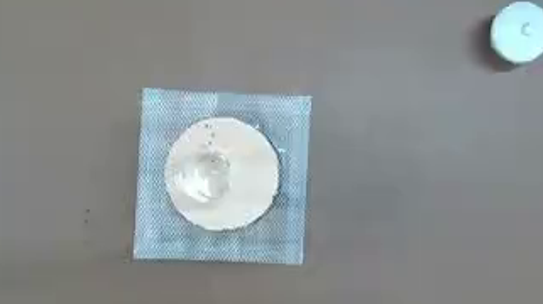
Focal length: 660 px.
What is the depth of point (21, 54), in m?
0.60
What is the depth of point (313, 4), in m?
0.59
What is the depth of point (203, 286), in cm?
61.2
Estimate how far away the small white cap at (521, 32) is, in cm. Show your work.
True size ≈ 5.2 cm
Opposite edges: (521, 2), (521, 63)
Size in the image = 63 - 2 = 61 px
Depth = focal length · true size / size in the image = 660 · 5.2 / 61 = 56.3 cm
